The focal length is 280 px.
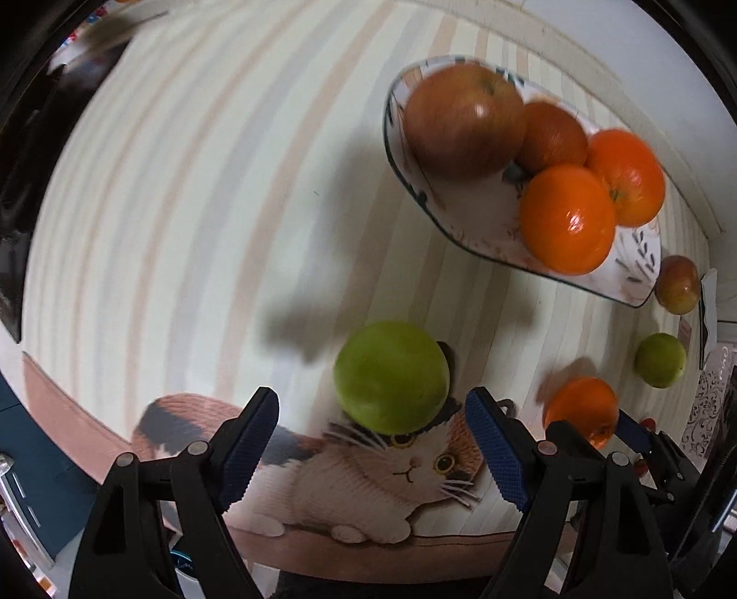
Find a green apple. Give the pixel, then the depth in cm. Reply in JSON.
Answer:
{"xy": [392, 376], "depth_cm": 11.0}

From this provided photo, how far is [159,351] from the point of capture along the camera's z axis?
148 mm

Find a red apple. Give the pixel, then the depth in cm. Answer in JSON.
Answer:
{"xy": [463, 120], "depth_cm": 10.0}

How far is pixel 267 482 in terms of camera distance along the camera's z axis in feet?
0.517

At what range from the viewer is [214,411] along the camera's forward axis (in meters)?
0.153

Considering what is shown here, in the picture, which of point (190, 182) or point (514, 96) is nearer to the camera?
point (514, 96)

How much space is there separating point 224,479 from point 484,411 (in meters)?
0.091

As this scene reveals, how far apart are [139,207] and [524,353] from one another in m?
0.291

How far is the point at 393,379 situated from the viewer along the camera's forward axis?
0.360ft

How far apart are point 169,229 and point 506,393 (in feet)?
0.823

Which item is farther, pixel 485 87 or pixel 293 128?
pixel 293 128

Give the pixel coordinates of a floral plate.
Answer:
[636, 267]

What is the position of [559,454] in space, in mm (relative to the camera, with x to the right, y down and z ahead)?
(57, 43, 63)

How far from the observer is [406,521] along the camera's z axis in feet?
0.552

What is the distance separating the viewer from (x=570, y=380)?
0.582 feet

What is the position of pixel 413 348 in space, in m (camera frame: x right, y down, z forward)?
(0.018, 0.015, 0.115)

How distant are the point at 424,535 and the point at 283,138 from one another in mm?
305

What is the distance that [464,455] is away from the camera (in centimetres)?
17.0

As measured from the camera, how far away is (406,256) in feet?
0.530
